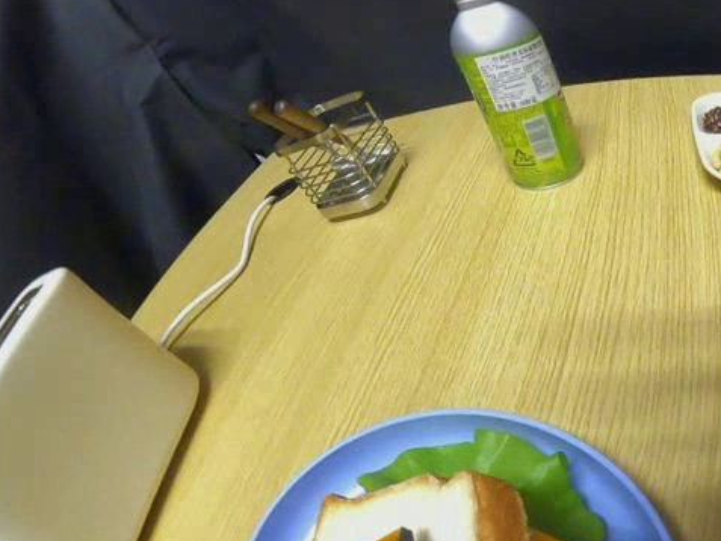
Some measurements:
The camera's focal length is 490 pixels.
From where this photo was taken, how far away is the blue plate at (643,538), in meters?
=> 0.129 meters.
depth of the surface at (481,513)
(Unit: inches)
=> Roughly 4.4 inches from the viewpoint.
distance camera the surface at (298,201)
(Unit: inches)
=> 23.0 inches from the camera.
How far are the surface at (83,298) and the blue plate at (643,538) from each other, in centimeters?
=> It comes to 34.4 centimeters.
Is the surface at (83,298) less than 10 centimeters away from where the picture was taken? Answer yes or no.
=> No.
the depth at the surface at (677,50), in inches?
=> The camera is 17.4 inches from the surface at (677,50).
